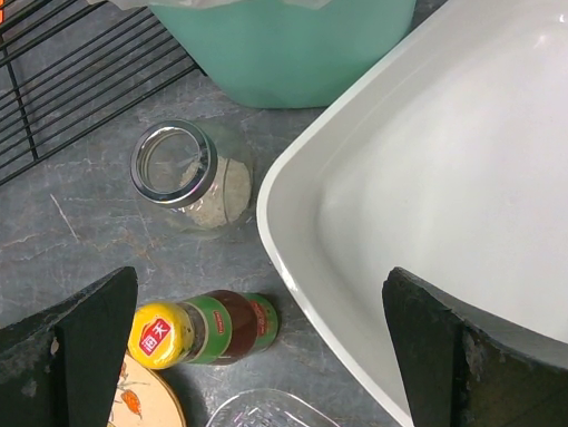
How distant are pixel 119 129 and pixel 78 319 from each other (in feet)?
1.335

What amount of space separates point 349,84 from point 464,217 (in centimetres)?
14.9

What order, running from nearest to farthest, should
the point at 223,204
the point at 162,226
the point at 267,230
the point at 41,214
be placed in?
1. the point at 267,230
2. the point at 223,204
3. the point at 162,226
4. the point at 41,214

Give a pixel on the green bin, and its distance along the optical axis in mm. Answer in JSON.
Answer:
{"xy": [289, 47], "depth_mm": 303}

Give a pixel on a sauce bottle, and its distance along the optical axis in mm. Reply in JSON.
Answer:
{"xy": [205, 331], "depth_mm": 240}

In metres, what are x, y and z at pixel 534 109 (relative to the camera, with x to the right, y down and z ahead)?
(0.214, -0.088, 0.381)

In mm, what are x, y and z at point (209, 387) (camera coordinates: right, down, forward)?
(-68, 160, 392)

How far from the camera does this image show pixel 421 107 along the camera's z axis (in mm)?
399

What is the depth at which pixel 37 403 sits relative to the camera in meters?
0.082

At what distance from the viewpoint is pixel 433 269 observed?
372 millimetres

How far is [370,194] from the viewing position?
395 millimetres

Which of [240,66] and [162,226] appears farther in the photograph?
[162,226]

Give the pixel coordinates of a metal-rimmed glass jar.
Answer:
(184, 175)

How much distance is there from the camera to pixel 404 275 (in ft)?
0.443

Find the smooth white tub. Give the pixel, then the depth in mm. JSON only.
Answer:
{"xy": [489, 181], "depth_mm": 377}

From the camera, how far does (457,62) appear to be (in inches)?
15.49

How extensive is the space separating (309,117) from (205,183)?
0.149m

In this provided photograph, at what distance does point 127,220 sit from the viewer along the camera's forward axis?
444 mm

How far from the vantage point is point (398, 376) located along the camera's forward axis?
328 mm

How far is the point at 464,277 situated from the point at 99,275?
348mm

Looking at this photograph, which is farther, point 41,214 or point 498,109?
point 41,214
